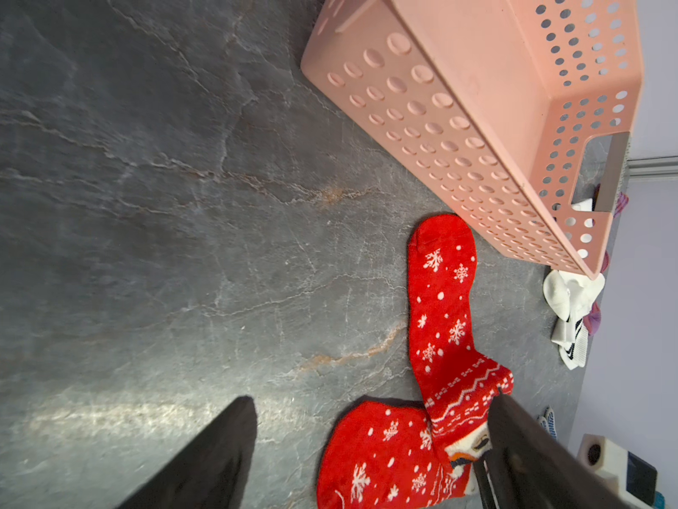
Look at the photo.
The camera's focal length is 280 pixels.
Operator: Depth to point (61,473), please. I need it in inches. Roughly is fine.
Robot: 5 inches
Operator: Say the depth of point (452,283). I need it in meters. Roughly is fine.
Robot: 0.24 meters
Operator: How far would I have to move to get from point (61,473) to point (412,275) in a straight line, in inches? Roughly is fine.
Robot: 8 inches
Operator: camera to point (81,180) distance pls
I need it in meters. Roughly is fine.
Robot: 0.12 meters
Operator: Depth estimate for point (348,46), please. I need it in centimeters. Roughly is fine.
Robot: 12 centimeters
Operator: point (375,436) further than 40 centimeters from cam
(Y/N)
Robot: N
